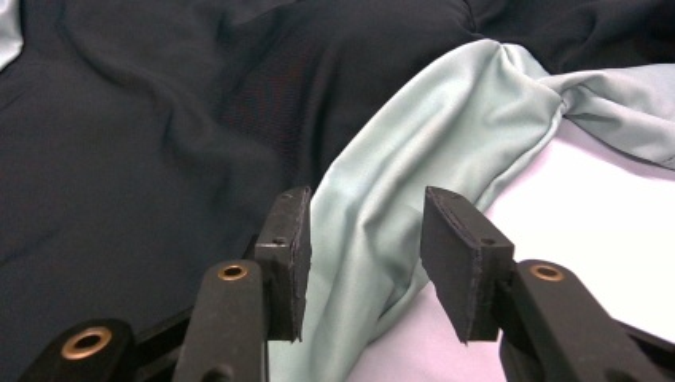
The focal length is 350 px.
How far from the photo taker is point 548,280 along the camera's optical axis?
6.4 cm

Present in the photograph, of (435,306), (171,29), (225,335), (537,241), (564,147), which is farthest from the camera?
(171,29)

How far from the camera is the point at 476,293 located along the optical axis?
70 millimetres

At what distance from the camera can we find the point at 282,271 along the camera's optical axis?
0.072 m

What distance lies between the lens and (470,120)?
163mm

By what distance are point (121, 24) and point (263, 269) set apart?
0.242 metres

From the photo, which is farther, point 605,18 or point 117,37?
point 117,37

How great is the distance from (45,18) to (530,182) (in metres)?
0.330

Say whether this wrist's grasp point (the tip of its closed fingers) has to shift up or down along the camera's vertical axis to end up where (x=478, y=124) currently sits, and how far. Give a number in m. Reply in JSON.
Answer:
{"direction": "up", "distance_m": 0.038}

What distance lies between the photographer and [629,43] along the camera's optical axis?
189 mm

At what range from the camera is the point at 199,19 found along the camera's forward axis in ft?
0.737

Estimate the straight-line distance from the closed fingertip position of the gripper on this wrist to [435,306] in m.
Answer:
0.050

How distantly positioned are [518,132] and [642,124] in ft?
0.182

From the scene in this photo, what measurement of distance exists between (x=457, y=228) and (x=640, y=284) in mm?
118

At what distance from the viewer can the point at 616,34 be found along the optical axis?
18.7cm

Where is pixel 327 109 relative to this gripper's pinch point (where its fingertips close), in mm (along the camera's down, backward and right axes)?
(-50, -70, -14)

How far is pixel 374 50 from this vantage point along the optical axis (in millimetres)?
188

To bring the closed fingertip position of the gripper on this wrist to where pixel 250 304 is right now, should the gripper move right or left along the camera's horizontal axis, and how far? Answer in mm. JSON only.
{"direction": "left", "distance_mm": 24}

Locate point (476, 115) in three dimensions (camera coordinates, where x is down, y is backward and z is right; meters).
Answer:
(-0.036, -0.164, 0.066)

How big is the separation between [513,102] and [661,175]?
0.077 m

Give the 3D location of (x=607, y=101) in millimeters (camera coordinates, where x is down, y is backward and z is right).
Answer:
(-43, -164, 130)

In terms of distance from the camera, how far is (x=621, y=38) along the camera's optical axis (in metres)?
0.188

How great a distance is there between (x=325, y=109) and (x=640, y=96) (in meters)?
0.152

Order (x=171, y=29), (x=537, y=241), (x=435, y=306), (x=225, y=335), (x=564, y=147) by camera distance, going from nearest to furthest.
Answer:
(x=225, y=335) < (x=435, y=306) < (x=537, y=241) < (x=564, y=147) < (x=171, y=29)

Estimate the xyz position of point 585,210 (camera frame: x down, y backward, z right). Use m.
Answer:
(0.009, -0.156, 0.113)

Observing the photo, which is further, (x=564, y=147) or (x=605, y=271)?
(x=564, y=147)

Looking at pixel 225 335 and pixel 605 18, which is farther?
pixel 605 18
